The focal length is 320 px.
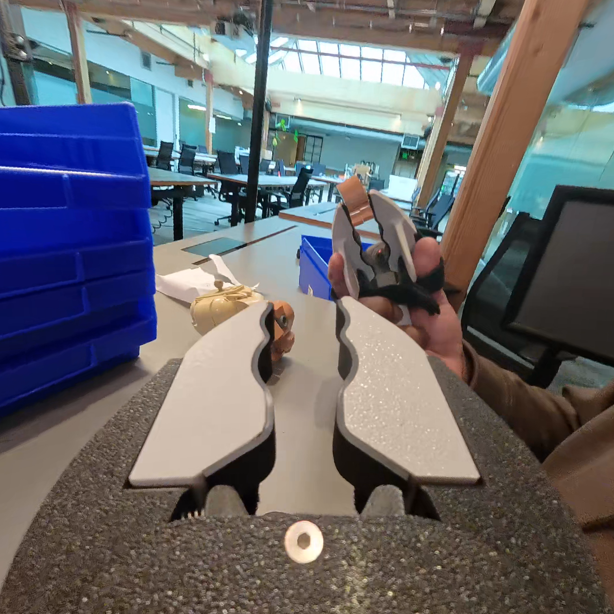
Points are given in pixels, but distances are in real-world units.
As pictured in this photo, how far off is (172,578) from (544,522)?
0.06 metres

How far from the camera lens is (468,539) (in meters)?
0.05

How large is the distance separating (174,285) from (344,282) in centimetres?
30.0

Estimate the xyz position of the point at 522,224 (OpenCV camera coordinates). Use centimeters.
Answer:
(94.0, -35.3, 140.9)

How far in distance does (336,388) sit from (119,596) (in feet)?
1.02

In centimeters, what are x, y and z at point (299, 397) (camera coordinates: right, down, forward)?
(-0.8, 9.3, 31.7)

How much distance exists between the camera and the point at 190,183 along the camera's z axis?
8.716 ft

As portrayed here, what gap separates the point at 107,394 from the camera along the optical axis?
0.28 m

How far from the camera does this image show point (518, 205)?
4.11 metres

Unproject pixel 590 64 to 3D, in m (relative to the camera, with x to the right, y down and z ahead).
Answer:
(3.160, -2.683, 3.720)

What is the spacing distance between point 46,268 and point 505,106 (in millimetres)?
1637

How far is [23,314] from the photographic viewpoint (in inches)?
8.34

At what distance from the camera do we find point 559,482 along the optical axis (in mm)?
229

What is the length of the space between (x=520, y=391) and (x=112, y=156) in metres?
0.44

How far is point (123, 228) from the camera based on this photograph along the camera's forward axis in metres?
0.27

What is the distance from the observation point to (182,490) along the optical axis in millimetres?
59

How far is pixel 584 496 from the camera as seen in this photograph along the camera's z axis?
0.642 feet

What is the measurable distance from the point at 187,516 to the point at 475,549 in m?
0.05
